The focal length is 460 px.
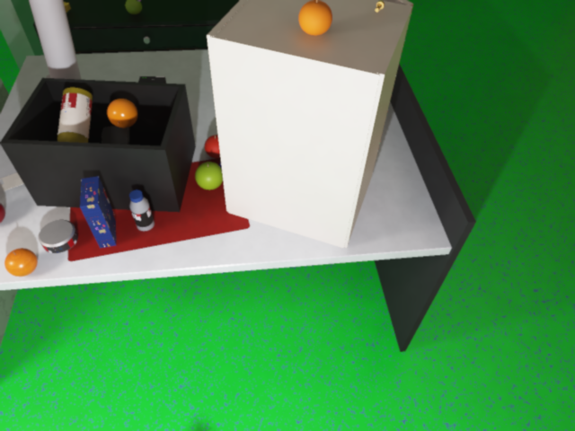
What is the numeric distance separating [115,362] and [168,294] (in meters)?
0.305

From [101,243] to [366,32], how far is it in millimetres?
779

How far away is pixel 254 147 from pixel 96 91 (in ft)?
1.721

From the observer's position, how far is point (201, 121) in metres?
1.463

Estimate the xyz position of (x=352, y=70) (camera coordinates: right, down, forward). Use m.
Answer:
(0.112, -0.249, 0.787)

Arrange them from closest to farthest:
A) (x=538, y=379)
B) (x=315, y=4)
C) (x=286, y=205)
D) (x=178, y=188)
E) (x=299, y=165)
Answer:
1. (x=315, y=4)
2. (x=299, y=165)
3. (x=286, y=205)
4. (x=178, y=188)
5. (x=538, y=379)

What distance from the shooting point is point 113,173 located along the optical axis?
1115 mm

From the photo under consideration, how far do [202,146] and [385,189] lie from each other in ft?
1.835

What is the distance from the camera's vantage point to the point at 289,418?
148.4 cm

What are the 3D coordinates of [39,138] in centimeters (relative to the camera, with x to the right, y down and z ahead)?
(-64.5, -19.9, 119.1)

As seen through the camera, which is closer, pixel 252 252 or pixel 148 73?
pixel 252 252

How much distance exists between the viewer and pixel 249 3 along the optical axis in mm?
928

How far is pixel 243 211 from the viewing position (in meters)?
1.196

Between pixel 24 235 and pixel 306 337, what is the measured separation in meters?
0.976

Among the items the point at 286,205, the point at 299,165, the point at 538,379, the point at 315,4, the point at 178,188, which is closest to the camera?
the point at 315,4

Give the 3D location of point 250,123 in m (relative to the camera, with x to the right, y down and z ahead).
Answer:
(-0.078, -0.193, 0.960)

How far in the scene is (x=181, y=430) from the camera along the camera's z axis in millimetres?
1453

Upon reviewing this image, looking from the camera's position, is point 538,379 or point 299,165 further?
point 538,379

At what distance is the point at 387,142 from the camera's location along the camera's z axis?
1424 mm

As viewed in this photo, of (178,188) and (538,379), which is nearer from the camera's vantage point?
(178,188)

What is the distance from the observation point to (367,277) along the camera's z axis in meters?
1.840

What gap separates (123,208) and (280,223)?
42.1 centimetres

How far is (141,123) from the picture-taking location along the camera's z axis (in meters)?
1.308
